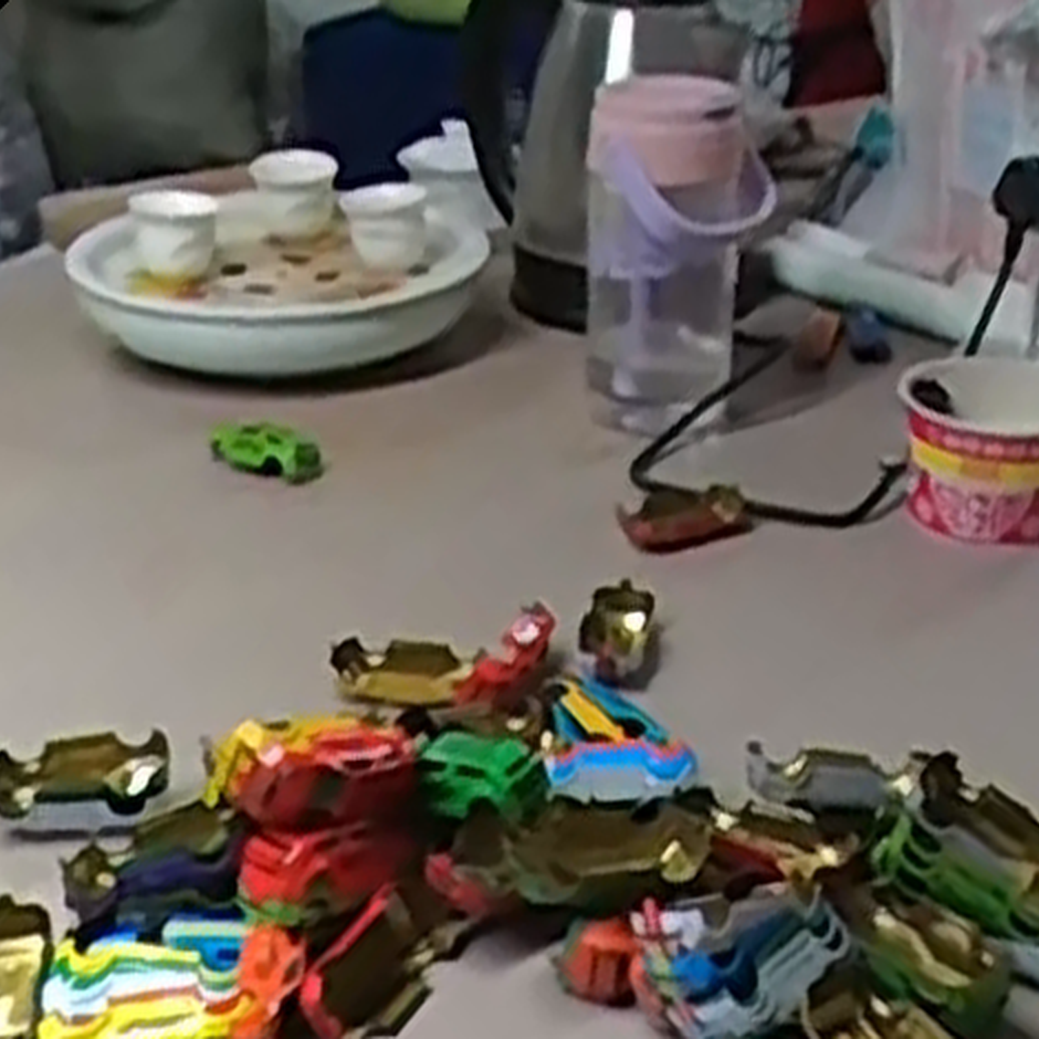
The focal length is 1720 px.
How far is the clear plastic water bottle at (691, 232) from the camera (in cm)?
91.0
